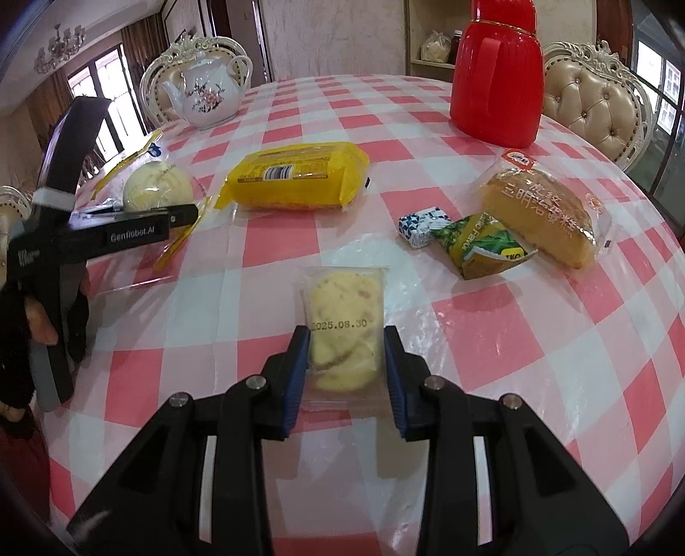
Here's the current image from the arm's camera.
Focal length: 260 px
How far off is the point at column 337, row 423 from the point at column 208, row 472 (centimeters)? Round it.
7 cm
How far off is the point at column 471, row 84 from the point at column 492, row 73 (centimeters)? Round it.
4 cm
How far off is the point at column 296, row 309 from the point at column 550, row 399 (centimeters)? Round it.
15 cm
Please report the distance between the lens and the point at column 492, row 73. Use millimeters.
191 mm
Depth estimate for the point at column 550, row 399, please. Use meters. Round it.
0.09 m
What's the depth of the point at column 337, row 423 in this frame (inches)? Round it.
4 in
